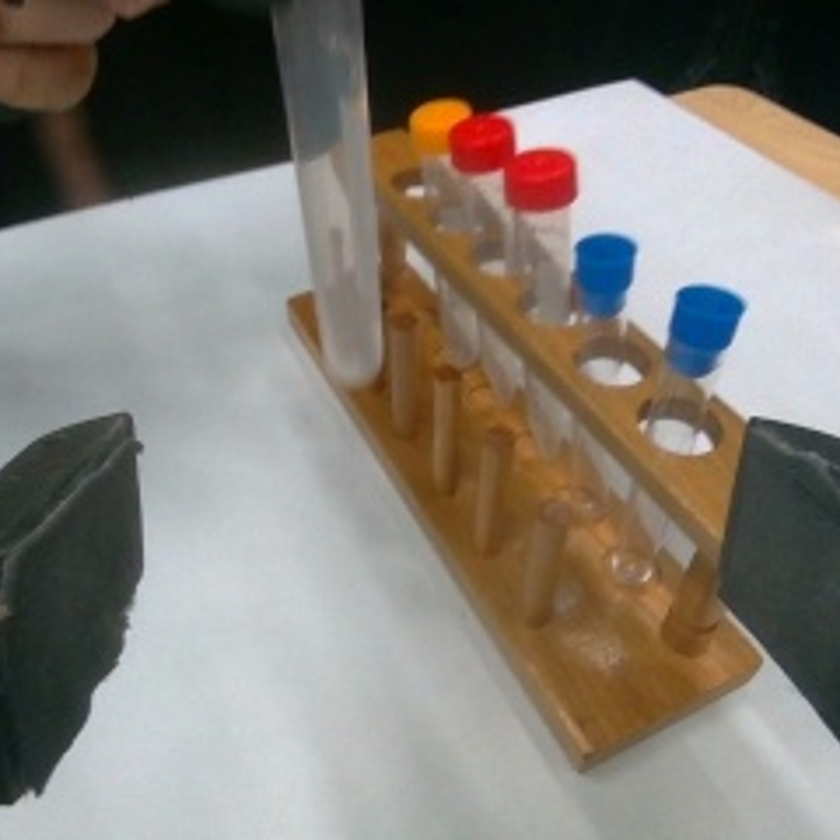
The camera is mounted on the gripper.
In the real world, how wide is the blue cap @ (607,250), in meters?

About 0.015 m, judging by the image.

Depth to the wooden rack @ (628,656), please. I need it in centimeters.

Close to 23.7 cm.

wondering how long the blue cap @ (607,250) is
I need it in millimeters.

It's about 22 mm long.

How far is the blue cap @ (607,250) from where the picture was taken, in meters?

It's about 0.205 m away.

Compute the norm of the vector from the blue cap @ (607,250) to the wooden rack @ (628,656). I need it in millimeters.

Best guess: 125 mm.

